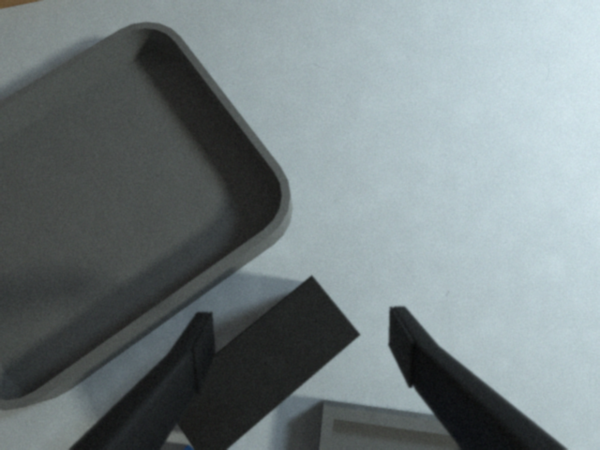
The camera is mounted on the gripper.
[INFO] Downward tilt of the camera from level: 76°
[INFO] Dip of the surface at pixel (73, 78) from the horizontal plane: 90°
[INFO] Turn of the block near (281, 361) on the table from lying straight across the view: 39°
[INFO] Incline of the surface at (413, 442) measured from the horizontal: 0°
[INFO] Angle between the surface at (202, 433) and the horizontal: 0°
